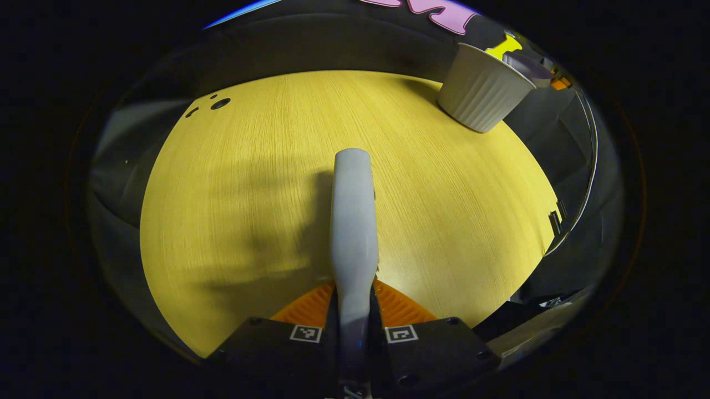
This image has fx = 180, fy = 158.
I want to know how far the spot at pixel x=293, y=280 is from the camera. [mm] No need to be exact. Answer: 162 mm.
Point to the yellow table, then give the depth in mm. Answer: x=233, y=183, 195 mm
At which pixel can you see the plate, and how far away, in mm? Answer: Not found.
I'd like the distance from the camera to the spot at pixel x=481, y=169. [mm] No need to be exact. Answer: 276 mm.
